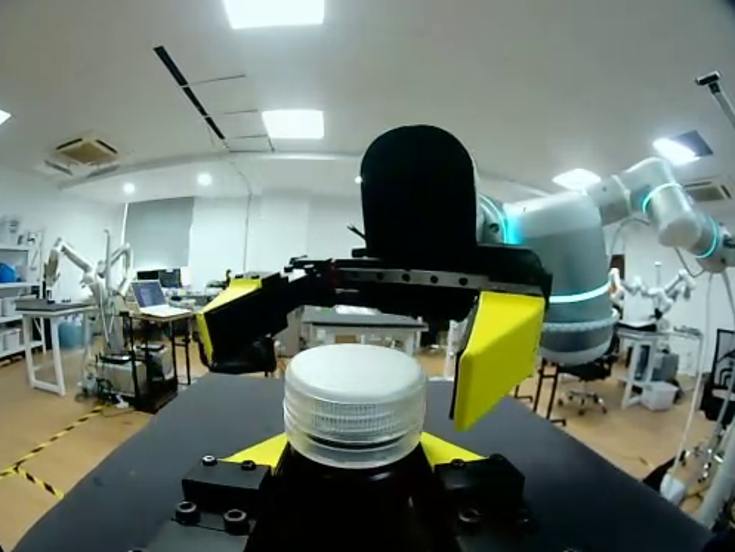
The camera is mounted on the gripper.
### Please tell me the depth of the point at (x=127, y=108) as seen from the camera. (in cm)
170.6 cm

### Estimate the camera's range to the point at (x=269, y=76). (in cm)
178.9 cm

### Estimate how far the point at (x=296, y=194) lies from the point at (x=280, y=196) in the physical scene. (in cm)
22.1 cm

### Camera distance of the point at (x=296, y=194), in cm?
405.8 cm

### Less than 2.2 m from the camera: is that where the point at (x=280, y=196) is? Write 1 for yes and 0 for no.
0

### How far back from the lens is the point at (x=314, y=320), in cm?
164.8 cm

